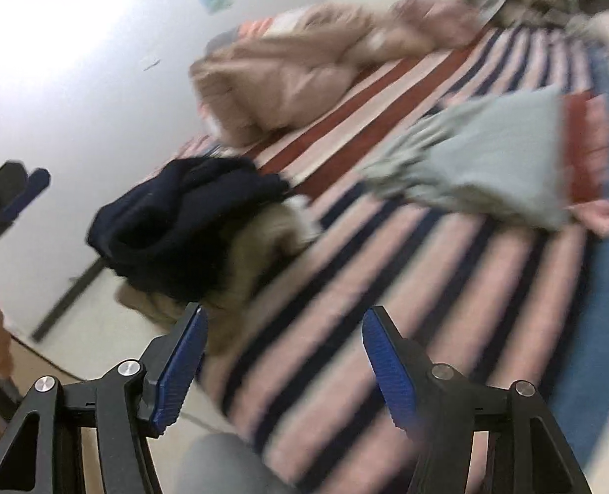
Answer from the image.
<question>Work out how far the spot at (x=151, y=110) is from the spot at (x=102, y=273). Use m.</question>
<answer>1.35</answer>
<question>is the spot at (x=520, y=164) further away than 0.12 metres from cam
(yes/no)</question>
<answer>yes</answer>
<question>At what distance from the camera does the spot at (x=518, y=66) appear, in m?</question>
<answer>0.55</answer>
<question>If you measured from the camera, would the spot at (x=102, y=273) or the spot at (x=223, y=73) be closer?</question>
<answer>spot at (x=223, y=73)</answer>
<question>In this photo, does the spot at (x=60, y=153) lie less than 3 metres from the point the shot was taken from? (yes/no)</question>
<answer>yes</answer>
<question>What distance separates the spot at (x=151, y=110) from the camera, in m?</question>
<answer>1.95</answer>
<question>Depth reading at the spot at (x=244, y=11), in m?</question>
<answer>2.16</answer>
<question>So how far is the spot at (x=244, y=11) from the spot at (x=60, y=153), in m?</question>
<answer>2.03</answer>
